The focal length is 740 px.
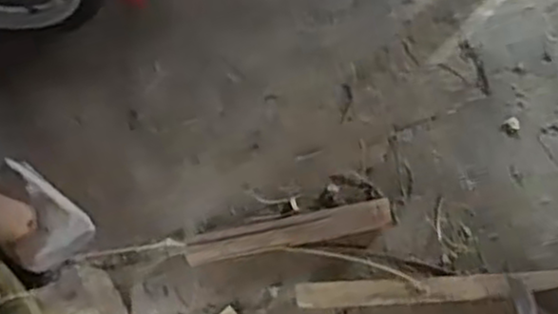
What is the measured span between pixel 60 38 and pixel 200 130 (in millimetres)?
339

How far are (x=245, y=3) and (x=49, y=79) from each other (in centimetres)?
46.7

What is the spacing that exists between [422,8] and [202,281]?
78.6 cm

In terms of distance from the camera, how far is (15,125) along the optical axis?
163.2 cm

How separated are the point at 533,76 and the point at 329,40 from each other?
18.56 inches

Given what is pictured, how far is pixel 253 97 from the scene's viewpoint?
164.6cm

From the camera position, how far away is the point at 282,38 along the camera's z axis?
1.73 metres

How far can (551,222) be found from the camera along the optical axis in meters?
1.52

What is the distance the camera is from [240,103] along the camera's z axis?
1647 millimetres

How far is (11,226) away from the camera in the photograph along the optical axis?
140.4 centimetres

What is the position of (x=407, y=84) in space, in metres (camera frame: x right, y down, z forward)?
(0.290, -0.163, 1.653)

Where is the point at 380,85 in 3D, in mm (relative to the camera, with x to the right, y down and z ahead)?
(230, -160, 1655)

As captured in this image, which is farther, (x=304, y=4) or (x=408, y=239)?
(x=304, y=4)

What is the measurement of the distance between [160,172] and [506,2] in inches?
34.46

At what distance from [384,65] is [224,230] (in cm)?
51.0

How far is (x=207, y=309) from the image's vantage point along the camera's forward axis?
5.118 feet

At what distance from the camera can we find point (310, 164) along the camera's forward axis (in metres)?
1.58

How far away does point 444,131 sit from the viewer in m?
1.62

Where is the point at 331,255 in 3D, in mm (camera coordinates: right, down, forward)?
(110, 204, 1525)
